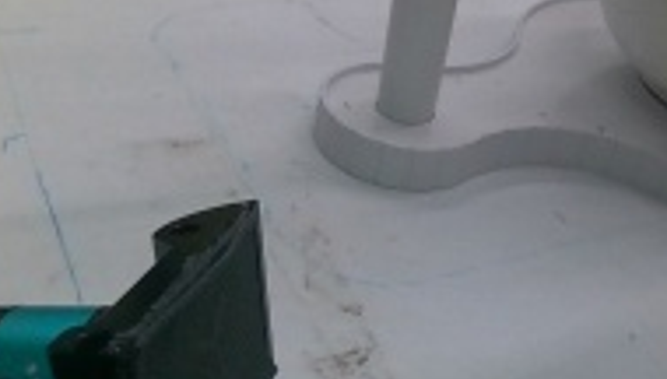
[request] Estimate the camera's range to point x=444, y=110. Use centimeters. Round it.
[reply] Approximately 27 centimeters
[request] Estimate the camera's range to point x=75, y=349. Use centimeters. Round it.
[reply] Approximately 7 centimeters
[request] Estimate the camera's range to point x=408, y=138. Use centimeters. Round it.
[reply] Approximately 25 centimeters
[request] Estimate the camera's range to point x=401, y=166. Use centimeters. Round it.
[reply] Approximately 25 centimeters
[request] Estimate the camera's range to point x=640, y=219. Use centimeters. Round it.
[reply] Approximately 25 centimeters
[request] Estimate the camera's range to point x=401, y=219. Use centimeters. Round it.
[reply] Approximately 24 centimeters
